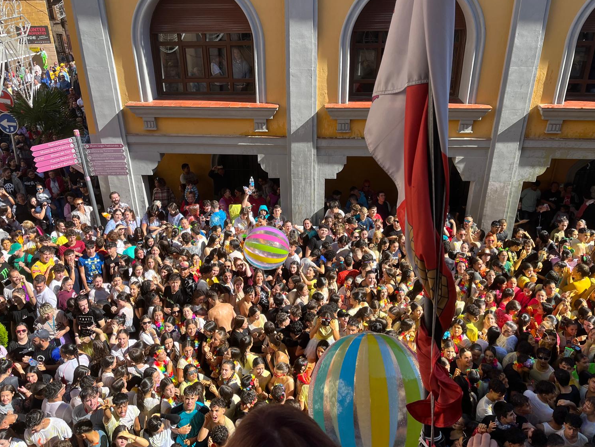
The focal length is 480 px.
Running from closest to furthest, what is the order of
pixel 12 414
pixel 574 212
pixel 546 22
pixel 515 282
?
pixel 12 414, pixel 515 282, pixel 546 22, pixel 574 212

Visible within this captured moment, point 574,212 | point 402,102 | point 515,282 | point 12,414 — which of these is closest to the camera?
point 402,102

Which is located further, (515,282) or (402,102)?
(515,282)

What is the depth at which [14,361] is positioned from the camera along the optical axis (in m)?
5.81

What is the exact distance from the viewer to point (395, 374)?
11.6 ft

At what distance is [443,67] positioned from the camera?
108 inches

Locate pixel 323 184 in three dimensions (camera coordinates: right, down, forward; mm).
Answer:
(580, -857, 10542)

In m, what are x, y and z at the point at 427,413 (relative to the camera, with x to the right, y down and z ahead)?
(0.83, 1.21, 3.03)

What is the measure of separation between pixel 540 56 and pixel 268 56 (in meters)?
5.28

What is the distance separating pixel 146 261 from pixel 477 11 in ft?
24.7

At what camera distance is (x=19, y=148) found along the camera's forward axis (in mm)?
14580

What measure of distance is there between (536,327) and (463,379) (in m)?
1.65

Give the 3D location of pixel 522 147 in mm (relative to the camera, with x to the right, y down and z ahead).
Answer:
(4681, -1581, 9877)

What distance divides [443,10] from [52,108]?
12302 millimetres

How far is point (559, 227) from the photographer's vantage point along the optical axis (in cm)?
887

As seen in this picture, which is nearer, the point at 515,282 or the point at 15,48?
the point at 515,282

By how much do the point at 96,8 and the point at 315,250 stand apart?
632cm

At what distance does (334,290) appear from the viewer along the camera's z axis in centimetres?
700

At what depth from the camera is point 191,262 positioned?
7487mm

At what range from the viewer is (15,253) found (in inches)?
309

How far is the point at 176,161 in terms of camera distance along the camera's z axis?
1284 cm

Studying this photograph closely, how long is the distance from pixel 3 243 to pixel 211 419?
5373 millimetres

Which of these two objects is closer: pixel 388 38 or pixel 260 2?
pixel 388 38
